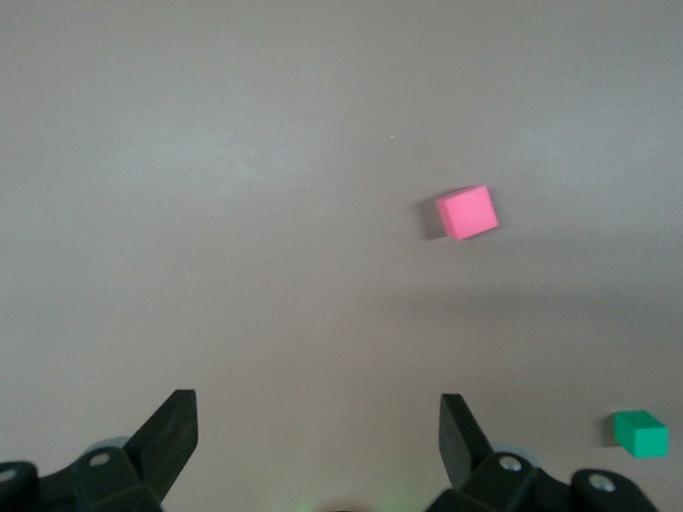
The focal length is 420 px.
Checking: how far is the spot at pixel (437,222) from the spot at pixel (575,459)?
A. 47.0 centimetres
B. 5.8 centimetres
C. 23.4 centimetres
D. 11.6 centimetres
A. 47.0 centimetres
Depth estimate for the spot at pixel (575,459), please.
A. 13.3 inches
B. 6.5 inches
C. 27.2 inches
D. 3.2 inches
C. 27.2 inches
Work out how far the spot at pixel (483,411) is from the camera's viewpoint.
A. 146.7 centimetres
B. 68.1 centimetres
B. 68.1 centimetres
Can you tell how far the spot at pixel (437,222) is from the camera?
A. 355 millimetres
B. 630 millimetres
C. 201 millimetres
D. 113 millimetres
B. 630 millimetres
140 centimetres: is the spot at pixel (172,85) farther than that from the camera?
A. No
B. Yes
A. No
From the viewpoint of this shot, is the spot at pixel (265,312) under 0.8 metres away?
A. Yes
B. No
A. Yes
